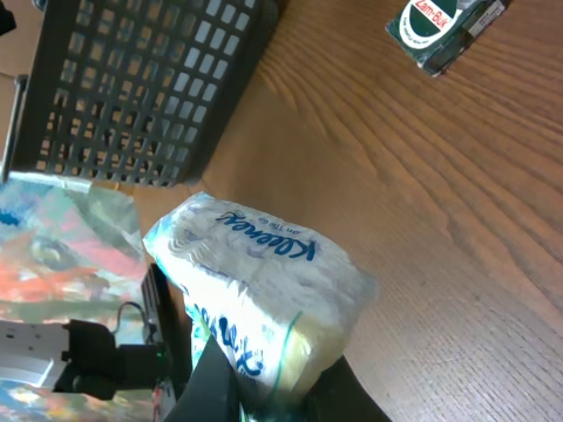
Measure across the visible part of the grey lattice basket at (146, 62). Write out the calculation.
True size ≈ 27.4 cm
Edges: (30, 79), (239, 95)
Size in pixels = √((239 − 30)² + (95 − 79)²) = 210 px
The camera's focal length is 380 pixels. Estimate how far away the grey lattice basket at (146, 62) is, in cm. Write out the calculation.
Depth = focal length × true size ÷ size in pixels = 380 × 27.4 ÷ 210 = 49.6 cm
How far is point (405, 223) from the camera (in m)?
0.295
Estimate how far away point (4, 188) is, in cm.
89.5
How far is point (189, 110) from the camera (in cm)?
55.5
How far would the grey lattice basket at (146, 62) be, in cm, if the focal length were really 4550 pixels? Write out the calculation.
Depth = focal length × true size ÷ size in pixels = 4550 × 27.4 ÷ 210 = 593.7 cm
